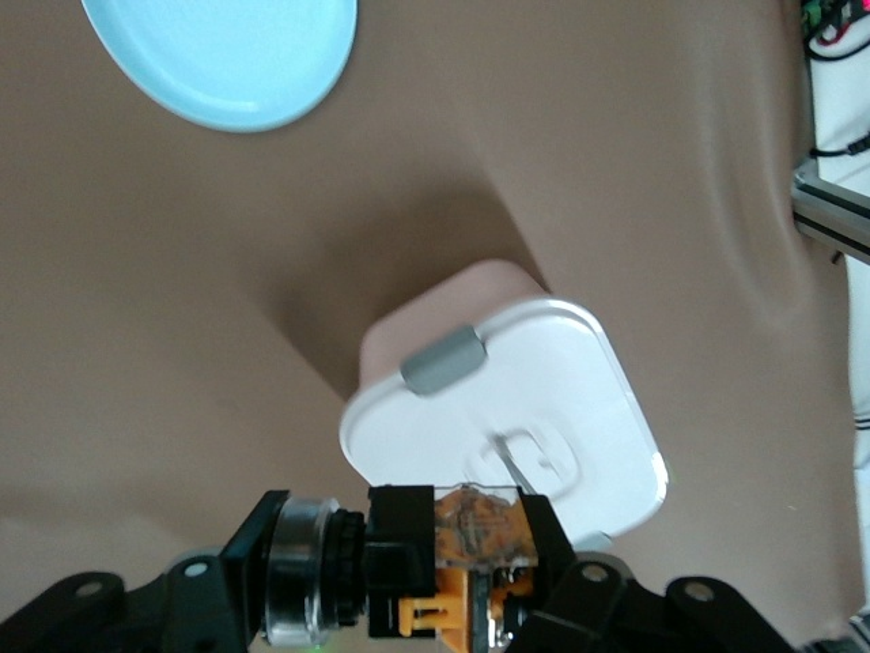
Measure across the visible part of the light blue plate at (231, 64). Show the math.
Physical span ~ 15.9 cm
Edges: (120, 65), (343, 65)
Span in the image = 343 - 120 = 223 px
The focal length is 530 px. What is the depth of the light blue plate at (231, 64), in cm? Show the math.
Distance from the camera = focal length * physical span / span in the image = 530 * 15.9 / 223 = 37.8 cm
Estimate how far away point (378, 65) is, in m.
0.424
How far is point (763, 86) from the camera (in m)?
0.493
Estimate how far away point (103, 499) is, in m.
0.613
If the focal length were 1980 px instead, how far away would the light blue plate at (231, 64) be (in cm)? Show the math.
Distance from the camera = focal length * physical span / span in the image = 1980 * 15.9 / 223 = 141.2 cm
